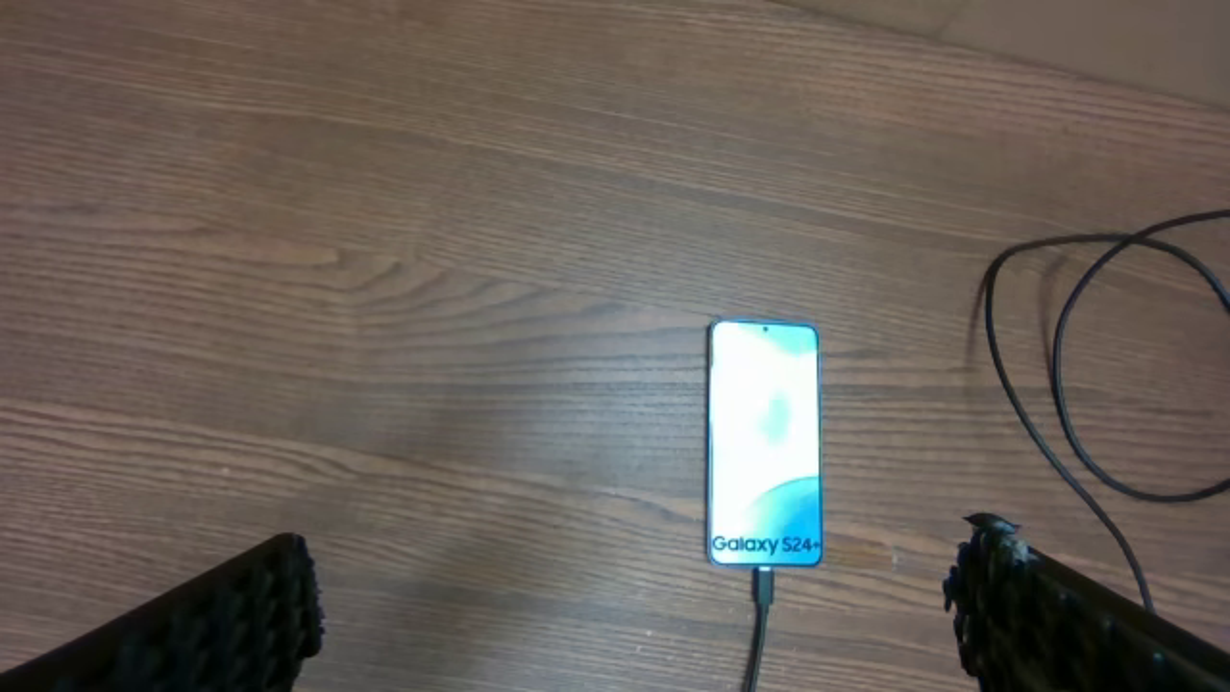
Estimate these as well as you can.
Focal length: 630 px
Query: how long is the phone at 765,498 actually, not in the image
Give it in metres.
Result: 0.156 metres
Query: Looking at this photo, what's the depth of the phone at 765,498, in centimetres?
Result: 39.8 centimetres
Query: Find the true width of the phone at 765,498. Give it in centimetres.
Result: 7.4 centimetres
